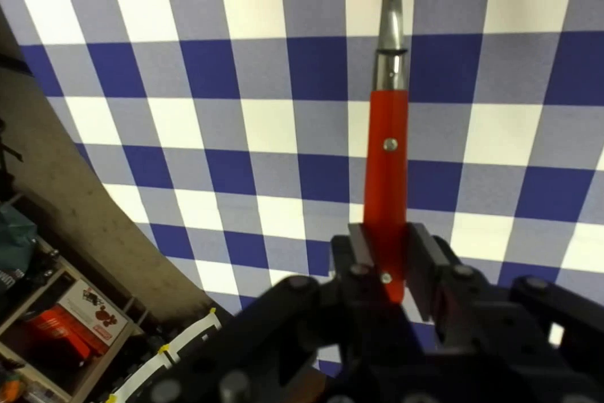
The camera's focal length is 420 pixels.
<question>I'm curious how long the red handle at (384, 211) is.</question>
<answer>Approx. 68 millimeters</answer>
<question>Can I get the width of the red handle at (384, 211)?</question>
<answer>Approx. 15 millimeters</answer>
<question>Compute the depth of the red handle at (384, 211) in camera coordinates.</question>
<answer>Approx. 156 millimeters</answer>
